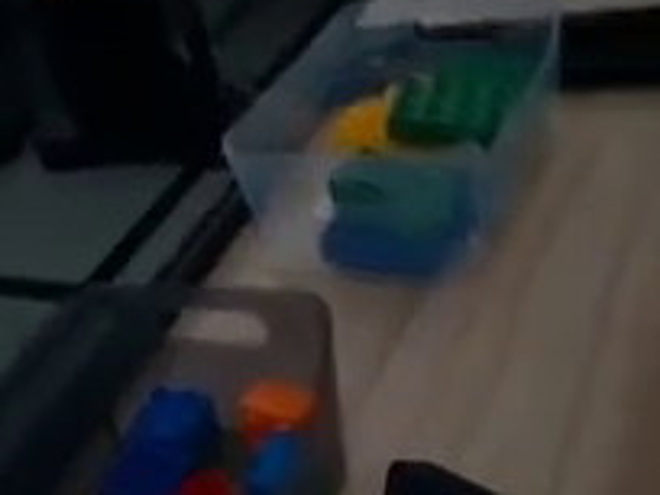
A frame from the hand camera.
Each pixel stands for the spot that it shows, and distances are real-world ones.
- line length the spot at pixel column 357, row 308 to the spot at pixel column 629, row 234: 14.1 centimetres.
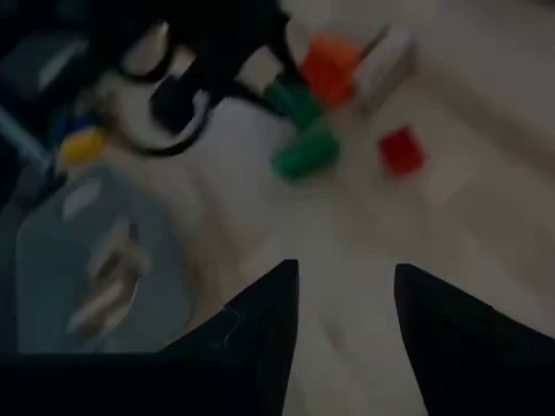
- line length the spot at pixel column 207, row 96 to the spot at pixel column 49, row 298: 27.4 centimetres.
